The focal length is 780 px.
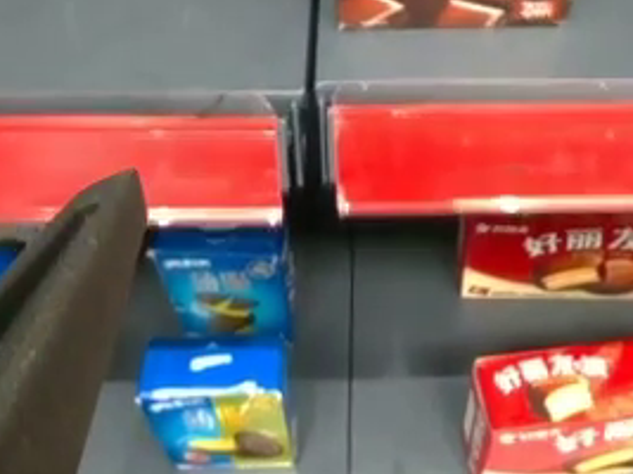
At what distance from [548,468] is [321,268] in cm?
28.7

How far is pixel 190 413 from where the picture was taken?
1.798 feet

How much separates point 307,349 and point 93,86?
443 millimetres

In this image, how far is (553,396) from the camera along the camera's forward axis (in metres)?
0.540

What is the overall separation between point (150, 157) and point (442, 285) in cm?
48.3

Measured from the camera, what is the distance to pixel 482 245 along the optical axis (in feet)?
2.214

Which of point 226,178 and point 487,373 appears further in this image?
point 487,373

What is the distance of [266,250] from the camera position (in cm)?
59.2

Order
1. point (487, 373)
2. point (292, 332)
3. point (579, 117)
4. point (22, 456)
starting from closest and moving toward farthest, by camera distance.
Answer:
point (22, 456), point (579, 117), point (487, 373), point (292, 332)

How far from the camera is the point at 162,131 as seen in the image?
0.292 metres

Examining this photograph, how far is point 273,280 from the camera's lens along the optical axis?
2.021ft

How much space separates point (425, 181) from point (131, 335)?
46.2 centimetres

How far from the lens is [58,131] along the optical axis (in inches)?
11.59

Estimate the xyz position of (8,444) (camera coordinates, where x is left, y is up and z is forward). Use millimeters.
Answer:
(31, -21, 82)

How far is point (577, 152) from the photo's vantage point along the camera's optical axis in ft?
0.967

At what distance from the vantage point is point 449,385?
2.202ft

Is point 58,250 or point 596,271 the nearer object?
point 58,250

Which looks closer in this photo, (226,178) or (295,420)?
(226,178)

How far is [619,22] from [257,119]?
154mm

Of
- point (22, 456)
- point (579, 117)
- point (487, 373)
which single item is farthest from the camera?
point (487, 373)

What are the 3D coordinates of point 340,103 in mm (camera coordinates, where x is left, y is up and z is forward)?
(-10, 50, 291)

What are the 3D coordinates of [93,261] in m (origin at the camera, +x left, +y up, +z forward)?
(0.028, -0.003, 0.104)

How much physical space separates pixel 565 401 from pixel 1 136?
1.344ft
